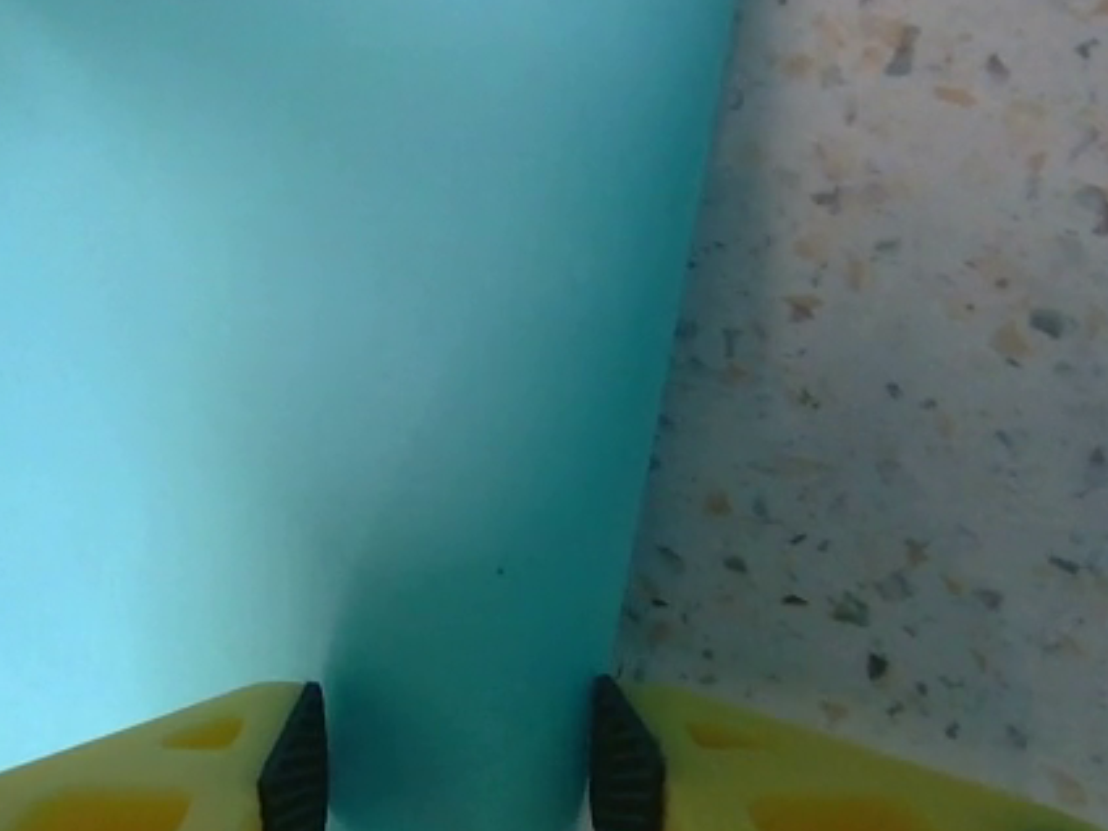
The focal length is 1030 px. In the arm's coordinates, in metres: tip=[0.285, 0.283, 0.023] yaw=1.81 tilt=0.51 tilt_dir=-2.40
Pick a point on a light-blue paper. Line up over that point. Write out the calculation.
Light-blue paper: pixel (344, 11)
Spot straight below the gripper: (459, 732)
Gap right in the picture ≈ -0.012 m
Gap up in the picture ≈ 0.067 m
Picture right, in the arm's axes = (cos(yaw), sin(yaw)) = (cos(1.81), sin(1.81)) = (-0.237, 0.972)
Picture up, in the arm's axes = (-sin(yaw), cos(yaw)) = (-0.972, -0.237)
Move = gap right × picture right + gap up × picture up = -0.012 × (-0.237, 0.972) + 0.067 × (-0.972, -0.237) = (-0.062, -0.028) m
Target = tip + move = (0.285, 0.283) + (-0.062, -0.028) = (0.223, 0.255) m
Length of the move = √((-0.062)² + (-0.028)²) = 0.068 m
Lined up to begin with (within 0.02 m)? 0.068 ≥ 0.02, so no
